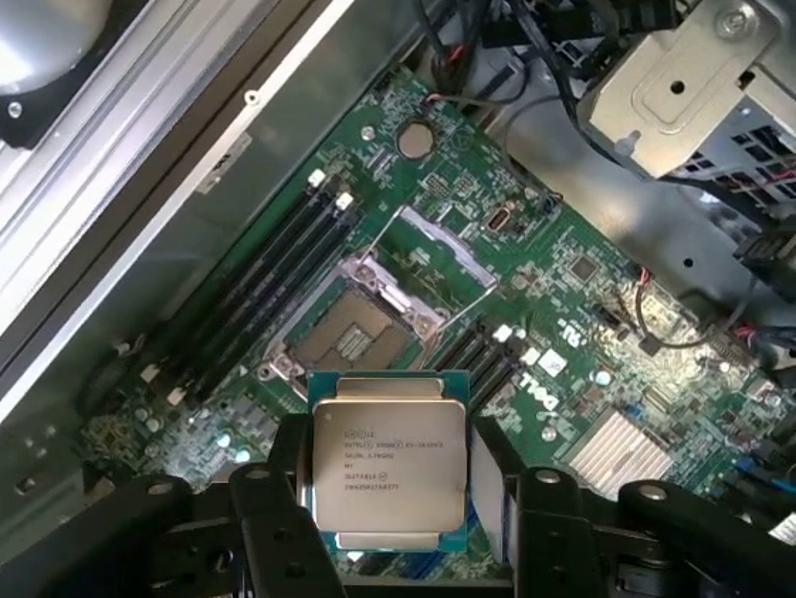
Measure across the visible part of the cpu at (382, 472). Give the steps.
True size ≈ 4.3 cm
Edge pixels: (381, 548), (384, 371)
Apparent size = √((384 − 381)² + (548 − 371)²) = 177 px
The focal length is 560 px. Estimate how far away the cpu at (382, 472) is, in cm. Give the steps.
Distance = focal length × true size / apparent size = 560 × 4.3 / 177 = 13.6 cm
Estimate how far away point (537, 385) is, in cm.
32.3
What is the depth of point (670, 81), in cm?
23.7
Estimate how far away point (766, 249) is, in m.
0.26
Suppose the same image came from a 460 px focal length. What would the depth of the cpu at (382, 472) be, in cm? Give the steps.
Distance = focal length × true size / apparent size = 460 × 4.3 / 177 = 11.2 cm
